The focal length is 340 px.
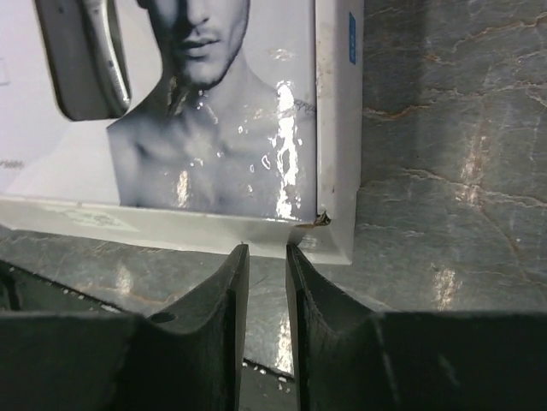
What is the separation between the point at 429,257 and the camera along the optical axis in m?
0.159

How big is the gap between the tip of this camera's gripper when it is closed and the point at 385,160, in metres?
0.069

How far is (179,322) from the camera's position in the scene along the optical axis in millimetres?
70

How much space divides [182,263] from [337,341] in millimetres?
189

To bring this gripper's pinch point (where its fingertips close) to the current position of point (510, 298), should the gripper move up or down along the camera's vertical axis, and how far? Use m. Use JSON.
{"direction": "down", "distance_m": 0.021}

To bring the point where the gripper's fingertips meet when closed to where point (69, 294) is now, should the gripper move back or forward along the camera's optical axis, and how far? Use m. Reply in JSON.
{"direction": "forward", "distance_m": 0.140}

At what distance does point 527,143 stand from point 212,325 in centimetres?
13.9

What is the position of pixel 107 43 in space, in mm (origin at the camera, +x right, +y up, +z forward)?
(-62, 61, 124)

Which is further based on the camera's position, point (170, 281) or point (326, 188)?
point (170, 281)

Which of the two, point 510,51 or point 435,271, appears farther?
point 435,271

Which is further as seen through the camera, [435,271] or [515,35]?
[435,271]

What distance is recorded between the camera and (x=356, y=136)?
14.5 centimetres

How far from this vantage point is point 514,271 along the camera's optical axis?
146 mm

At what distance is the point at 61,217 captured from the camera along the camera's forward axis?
0.166m

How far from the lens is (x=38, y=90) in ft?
0.462

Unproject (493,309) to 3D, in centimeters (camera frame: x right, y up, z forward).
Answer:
(10.3, -4.8, 15.3)

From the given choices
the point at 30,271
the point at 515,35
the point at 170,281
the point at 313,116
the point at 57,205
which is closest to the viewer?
the point at 313,116

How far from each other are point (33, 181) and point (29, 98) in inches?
1.43

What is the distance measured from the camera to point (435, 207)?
5.98 inches

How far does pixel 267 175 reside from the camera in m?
0.114

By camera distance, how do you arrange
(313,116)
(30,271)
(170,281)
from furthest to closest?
(30,271) → (170,281) → (313,116)

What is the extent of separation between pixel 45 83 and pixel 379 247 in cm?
16.8

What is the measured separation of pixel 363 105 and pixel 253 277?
11.6 centimetres

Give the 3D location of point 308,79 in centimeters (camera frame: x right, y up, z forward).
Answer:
(1.1, 3.9, 10.2)

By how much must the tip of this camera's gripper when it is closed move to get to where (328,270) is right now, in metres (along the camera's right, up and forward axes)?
(0.033, -0.014, 0.034)

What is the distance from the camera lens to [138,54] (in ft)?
0.394

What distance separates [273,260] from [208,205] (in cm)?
8.2
